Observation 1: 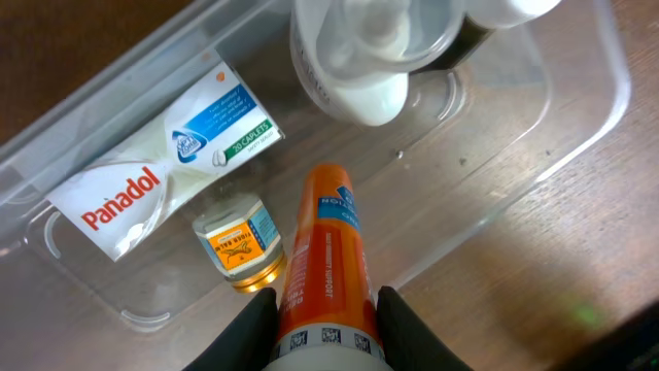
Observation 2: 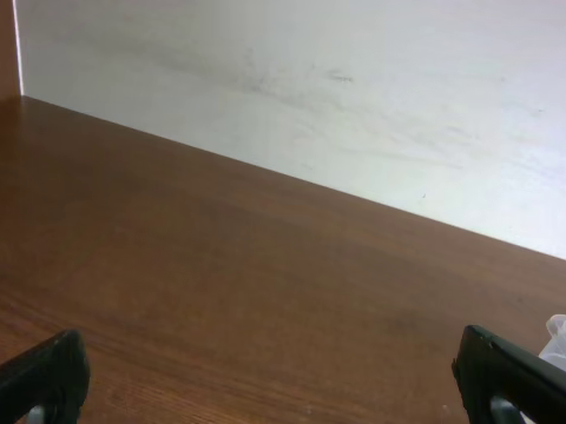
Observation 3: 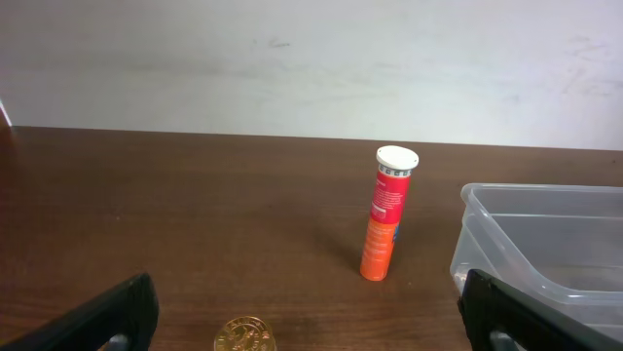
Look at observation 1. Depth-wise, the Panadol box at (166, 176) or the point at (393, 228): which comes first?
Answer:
Panadol box at (166, 176)
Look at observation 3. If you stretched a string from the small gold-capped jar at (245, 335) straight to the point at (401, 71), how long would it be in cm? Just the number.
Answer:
49.7
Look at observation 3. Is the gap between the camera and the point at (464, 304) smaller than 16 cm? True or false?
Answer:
True.
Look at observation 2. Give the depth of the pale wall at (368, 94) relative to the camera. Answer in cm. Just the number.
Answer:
56.0
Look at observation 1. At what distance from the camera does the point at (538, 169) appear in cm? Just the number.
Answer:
26.1
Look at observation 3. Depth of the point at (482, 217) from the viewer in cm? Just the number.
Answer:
26.1
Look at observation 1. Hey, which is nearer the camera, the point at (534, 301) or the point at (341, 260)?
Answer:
point at (341, 260)
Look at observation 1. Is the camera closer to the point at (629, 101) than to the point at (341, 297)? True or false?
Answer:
False.
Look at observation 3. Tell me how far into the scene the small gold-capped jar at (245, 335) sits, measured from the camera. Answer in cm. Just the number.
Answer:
25.9
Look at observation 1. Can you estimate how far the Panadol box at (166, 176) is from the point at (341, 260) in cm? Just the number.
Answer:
12.6
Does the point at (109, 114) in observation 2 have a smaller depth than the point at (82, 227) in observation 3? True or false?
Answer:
False.
